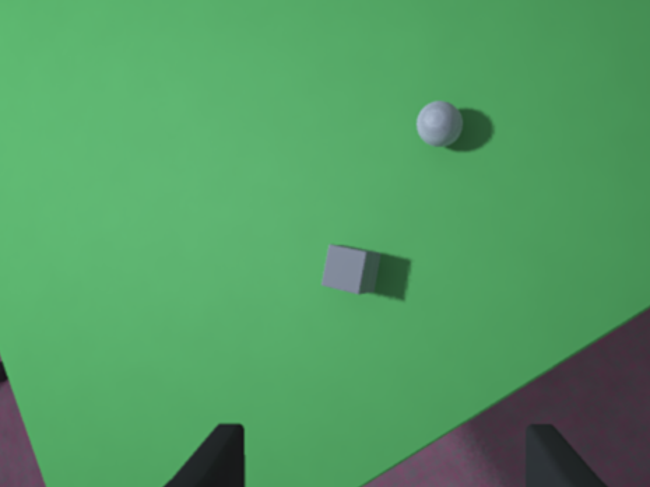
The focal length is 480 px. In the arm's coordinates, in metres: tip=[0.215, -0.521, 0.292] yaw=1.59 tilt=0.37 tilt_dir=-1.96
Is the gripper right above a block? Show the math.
Block: pixel (351, 269)
Spot straight below the gripper: (501, 326)
Gap right in the picture ≈ -0.121 m
Gap up in the picture ≈ 0.048 m
Picture right, in the arm's axes = (cos(yaw), sin(yaw)) = (cos(1.59), sin(1.59)) = (-0.019, 1.000)
Picture up, in the arm's axes = (-sin(yaw), cos(yaw)) = (-1.000, -0.019)
Move = gap right × picture right + gap up × picture up = -0.121 × (-0.019, 1.000) + 0.048 × (-1.000, -0.019) = (-0.046, -0.122) m
Target = tip + move = (0.215, -0.521) + (-0.046, -0.122) = (0.169, -0.643) m
Distance to move = √((-0.046)² + (-0.122)²) = 0.130 m
Lined up (within 0.02 m)? 0.130 ≥ 0.02, so no
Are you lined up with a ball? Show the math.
Ball: pixel (439, 123)
Spot straight below the gripper: (501, 326)
Gap right in the picture ≈ -0.041 m
Gap up in the picture ≈ 0.170 m
Picture right, in the arm's axes = (cos(yaw), sin(yaw)) = (cos(1.59), sin(1.59)) = (-0.019, 1.000)
Picture up, in the arm's axes = (-sin(yaw), cos(yaw)) = (-1.000, -0.019)
Move = gap right × picture right + gap up × picture up = -0.041 × (-0.019, 1.000) + 0.170 × (-1.000, -0.019) = (-0.169, -0.044) m
Target = tip + move = (0.215, -0.521) + (-0.169, -0.044) = (0.046, -0.565) m
Distance to move = √((-0.169)² + (-0.044)²) = 0.175 m
Lined up (within 0.02 m)? 0.175 ≥ 0.02, so no
